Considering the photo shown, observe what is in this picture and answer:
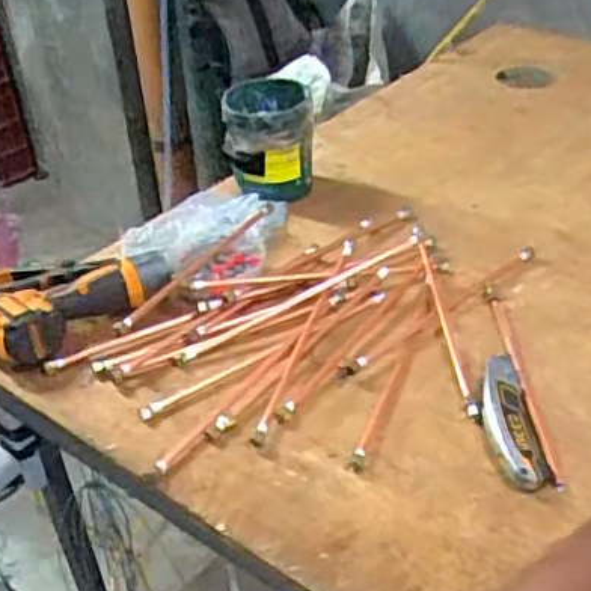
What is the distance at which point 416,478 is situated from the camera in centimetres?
72.4

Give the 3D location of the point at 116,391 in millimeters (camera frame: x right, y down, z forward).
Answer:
(-179, 97, 832)

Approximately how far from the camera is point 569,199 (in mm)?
1102

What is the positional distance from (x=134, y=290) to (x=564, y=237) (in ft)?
1.671

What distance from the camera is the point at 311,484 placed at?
0.720 m

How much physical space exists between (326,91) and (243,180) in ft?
1.882

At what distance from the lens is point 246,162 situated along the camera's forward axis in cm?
114.7

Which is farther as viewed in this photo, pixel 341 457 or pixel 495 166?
pixel 495 166

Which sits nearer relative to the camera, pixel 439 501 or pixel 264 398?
pixel 439 501

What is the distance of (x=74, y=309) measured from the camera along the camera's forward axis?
0.894 m

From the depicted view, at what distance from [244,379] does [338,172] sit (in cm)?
49.4

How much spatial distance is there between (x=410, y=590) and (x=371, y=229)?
520 mm

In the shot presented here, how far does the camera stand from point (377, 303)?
93.4cm

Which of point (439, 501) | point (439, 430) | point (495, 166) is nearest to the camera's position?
point (439, 501)

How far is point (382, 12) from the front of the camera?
5.969 ft

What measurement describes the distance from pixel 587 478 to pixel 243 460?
298mm

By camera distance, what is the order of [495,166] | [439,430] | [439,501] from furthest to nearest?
[495,166], [439,430], [439,501]

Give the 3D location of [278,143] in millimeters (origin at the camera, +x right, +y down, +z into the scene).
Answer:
(-22, -186, 1077)

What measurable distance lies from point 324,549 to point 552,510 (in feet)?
0.633

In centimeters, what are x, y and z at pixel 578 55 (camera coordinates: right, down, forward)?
(49.5, -41.6, 153.4)

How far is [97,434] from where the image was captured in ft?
2.564

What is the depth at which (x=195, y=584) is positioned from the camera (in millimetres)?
1308

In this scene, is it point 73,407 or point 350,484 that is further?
point 73,407
